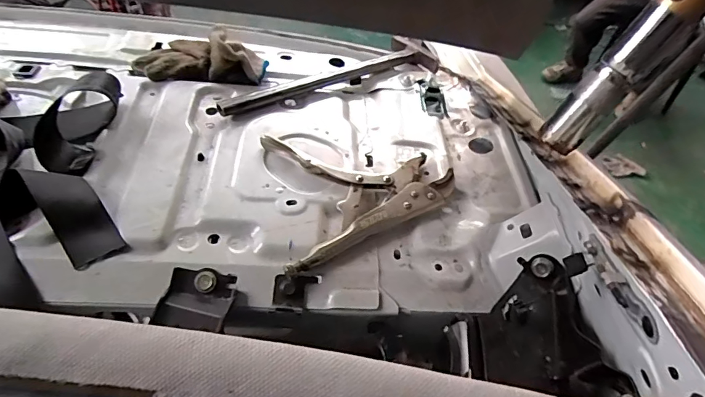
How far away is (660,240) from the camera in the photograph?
265 millimetres

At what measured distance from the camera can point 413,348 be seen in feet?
1.627

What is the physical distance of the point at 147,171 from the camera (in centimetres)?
49.3

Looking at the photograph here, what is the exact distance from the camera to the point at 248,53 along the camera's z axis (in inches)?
23.50

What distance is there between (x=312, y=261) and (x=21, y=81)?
1.557 ft

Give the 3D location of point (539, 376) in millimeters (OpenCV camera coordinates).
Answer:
(155, 147, 374)

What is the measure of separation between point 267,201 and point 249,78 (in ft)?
0.688

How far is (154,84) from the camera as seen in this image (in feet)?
1.917

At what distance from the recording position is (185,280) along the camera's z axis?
0.420m

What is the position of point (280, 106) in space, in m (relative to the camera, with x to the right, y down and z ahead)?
(-0.090, -0.116, 0.569)

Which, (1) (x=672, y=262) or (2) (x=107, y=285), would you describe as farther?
(2) (x=107, y=285)

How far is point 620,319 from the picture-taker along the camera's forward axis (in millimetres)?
316

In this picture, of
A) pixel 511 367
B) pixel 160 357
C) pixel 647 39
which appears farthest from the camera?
pixel 511 367

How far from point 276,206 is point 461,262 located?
7.80 inches

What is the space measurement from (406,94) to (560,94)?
6.872ft

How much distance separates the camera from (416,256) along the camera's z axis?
457mm

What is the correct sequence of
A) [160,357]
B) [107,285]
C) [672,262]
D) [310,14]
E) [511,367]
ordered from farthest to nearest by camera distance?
[310,14] > [107,285] > [511,367] > [672,262] > [160,357]

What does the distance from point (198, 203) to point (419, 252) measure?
0.771ft

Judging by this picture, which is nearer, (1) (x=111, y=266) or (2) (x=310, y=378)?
(2) (x=310, y=378)

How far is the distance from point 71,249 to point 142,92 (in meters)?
0.238

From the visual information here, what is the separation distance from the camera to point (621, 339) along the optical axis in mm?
325

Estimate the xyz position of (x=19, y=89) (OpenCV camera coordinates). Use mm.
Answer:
(-427, -140, 580)

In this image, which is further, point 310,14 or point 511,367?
point 310,14
